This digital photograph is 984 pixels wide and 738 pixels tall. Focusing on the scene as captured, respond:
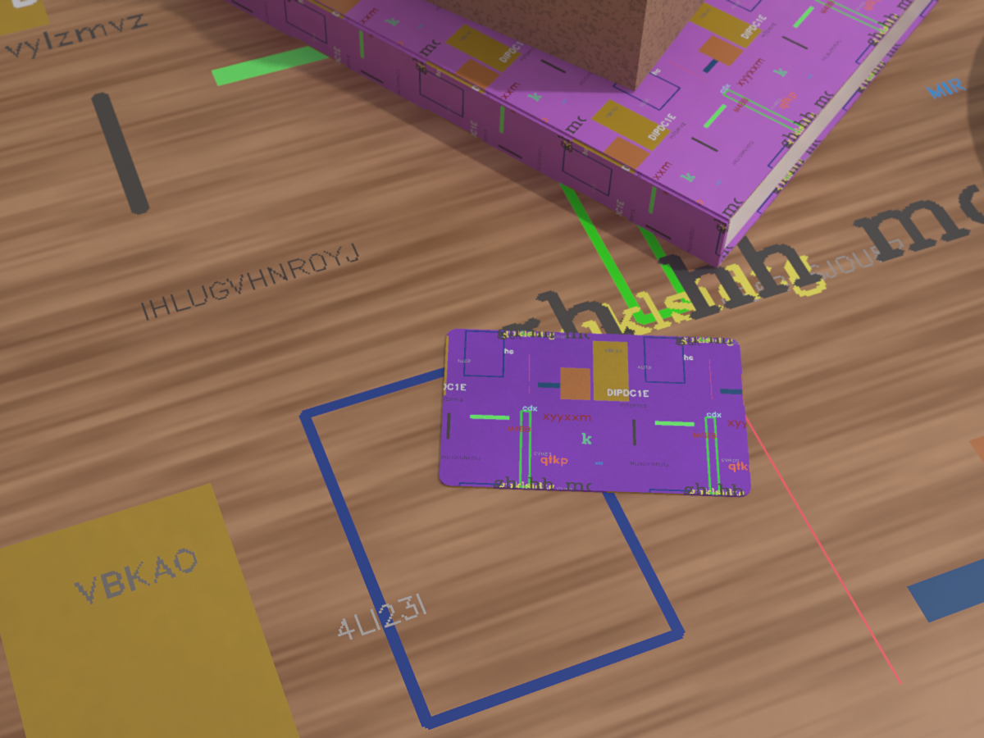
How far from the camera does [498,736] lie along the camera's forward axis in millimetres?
411

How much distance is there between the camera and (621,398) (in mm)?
470

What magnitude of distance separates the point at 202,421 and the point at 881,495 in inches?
7.49

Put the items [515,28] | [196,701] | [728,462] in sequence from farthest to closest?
[515,28]
[728,462]
[196,701]

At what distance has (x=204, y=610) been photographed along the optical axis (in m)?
0.43

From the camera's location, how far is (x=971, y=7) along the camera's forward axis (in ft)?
1.88

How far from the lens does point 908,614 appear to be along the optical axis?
0.43m

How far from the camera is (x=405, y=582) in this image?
0.43 meters

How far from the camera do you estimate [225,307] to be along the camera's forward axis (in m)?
0.49

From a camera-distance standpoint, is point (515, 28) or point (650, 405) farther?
point (515, 28)

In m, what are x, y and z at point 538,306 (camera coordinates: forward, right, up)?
(0.490, 0.014, 0.019)

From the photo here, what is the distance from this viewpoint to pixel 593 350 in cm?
48.0

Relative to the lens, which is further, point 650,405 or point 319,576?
point 650,405

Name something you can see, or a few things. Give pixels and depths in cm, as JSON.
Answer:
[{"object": "card", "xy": [594, 413], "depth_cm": 46.7}]

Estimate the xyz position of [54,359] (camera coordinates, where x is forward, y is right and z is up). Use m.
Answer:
(0.474, -0.126, 0.003)

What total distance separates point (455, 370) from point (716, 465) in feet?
0.26

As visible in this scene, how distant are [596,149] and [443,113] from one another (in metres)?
0.06

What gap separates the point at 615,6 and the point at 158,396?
17.6 centimetres
